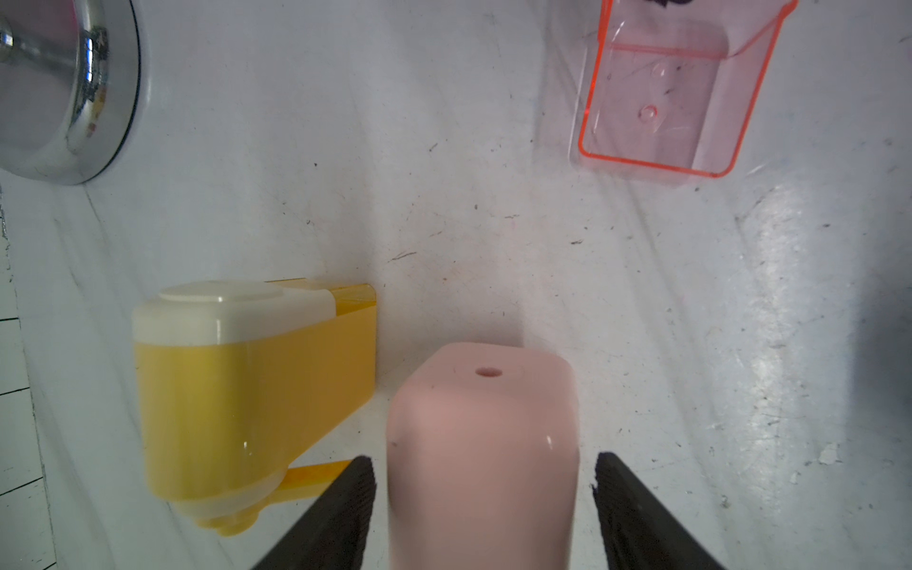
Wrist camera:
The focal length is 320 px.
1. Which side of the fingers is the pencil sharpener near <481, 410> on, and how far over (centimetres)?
0.4 cm to the right, more or less.
